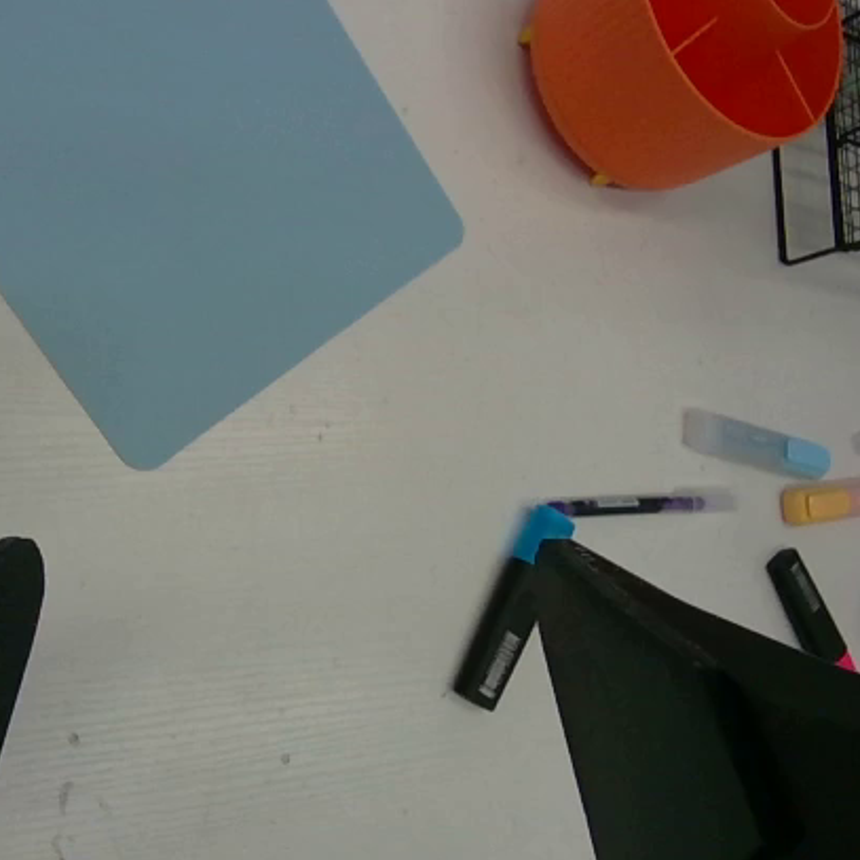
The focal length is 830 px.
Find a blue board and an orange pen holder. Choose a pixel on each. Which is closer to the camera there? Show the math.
Blue board: at (157, 138), depth ~ 36.1 cm
Orange pen holder: at (683, 62), depth ~ 41.0 cm
Depths: 36.1 < 41.0
Closer to the camera: blue board
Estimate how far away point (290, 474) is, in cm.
37.4
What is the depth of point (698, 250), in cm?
50.6
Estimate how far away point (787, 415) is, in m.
0.53
